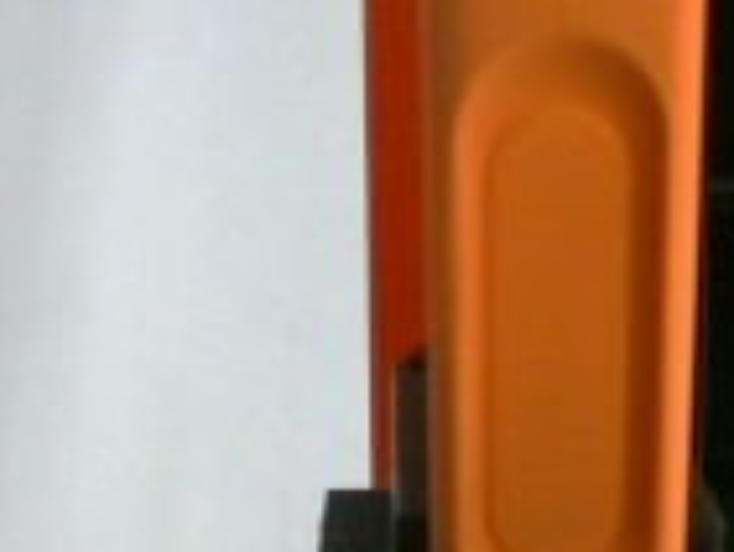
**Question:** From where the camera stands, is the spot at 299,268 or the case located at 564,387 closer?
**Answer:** The case located at 564,387

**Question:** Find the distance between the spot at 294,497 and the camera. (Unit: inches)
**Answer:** 14.3 in

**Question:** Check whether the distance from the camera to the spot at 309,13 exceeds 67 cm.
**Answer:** No

